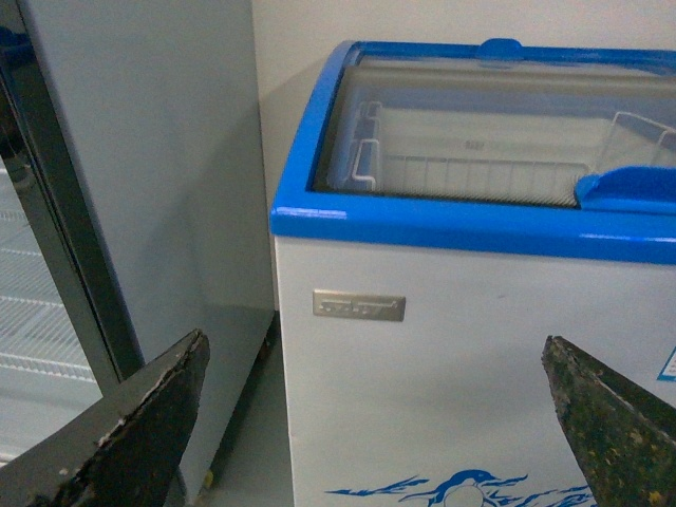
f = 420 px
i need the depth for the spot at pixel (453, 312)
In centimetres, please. 31.8 centimeters from the camera.
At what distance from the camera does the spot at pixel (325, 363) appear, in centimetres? Roughly 35.8 centimeters.
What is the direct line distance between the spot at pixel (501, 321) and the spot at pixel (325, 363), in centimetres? I get 14.6 centimeters.
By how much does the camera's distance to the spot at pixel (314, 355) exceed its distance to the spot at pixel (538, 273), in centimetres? About 6.0 centimeters further away.
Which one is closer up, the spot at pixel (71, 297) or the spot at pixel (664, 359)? Should be the spot at pixel (664, 359).
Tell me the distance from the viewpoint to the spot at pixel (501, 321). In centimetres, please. Its depth is about 31.9 centimeters.
